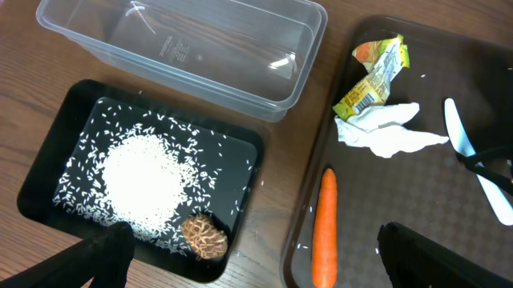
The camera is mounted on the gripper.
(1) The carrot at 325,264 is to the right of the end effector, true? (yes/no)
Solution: yes
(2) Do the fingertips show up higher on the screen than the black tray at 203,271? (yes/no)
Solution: yes
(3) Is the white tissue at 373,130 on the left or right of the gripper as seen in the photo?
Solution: right
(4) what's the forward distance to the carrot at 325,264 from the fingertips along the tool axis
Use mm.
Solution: 137
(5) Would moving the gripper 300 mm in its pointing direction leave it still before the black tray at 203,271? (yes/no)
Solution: no
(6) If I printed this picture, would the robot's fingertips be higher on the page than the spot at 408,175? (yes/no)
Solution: no
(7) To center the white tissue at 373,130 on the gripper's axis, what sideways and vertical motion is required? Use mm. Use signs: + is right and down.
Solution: (144, 56)
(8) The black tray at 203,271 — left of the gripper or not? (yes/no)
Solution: yes
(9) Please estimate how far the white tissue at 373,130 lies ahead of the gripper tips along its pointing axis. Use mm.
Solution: 229
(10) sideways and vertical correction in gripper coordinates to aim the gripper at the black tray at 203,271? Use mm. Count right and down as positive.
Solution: (-67, 211)
